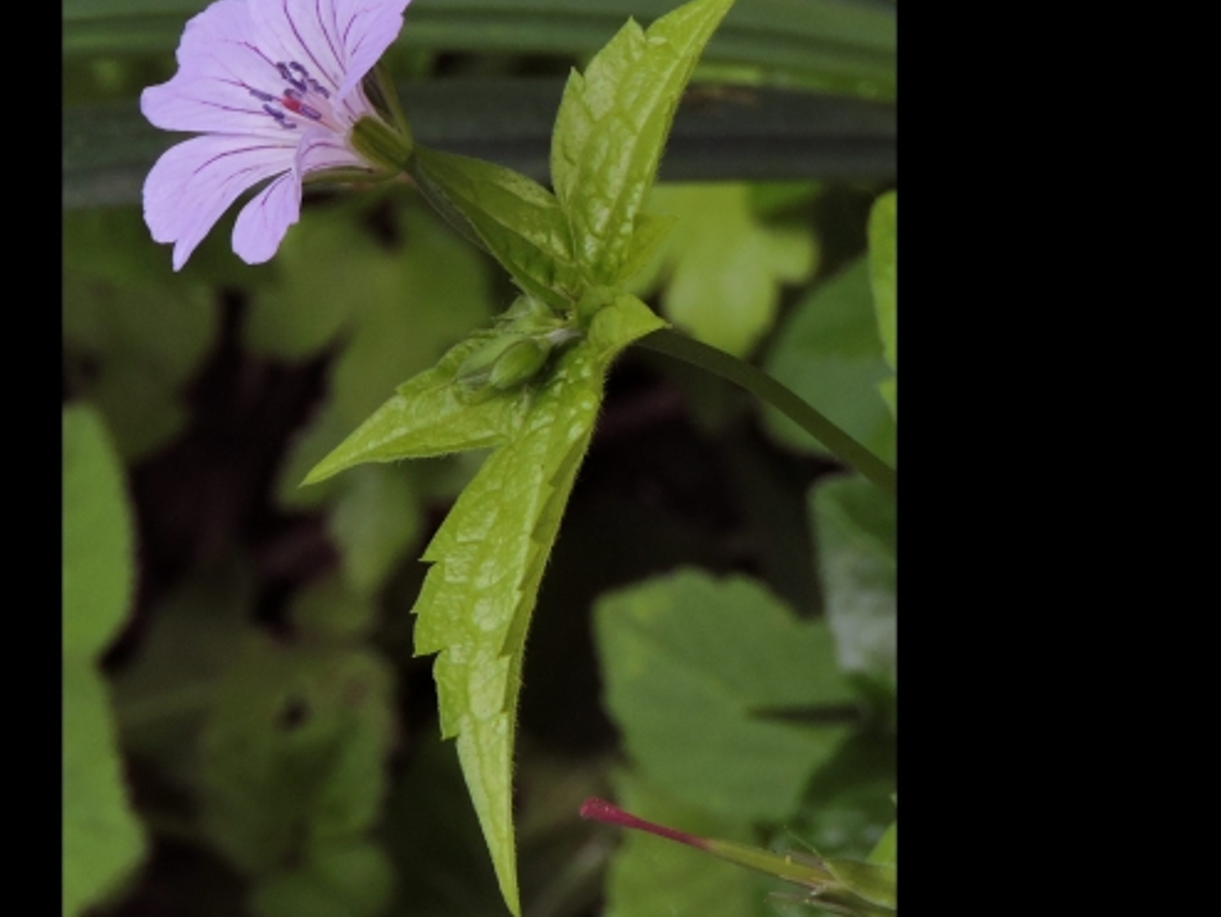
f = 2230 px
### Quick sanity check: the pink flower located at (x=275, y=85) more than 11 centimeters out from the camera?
yes

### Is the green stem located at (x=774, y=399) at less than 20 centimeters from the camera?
yes

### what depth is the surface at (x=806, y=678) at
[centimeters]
22.2 centimeters

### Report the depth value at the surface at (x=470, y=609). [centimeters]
14.0 centimeters

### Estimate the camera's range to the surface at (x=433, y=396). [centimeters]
14.8 centimeters

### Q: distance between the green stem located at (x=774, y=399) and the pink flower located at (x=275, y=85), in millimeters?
40 millimeters

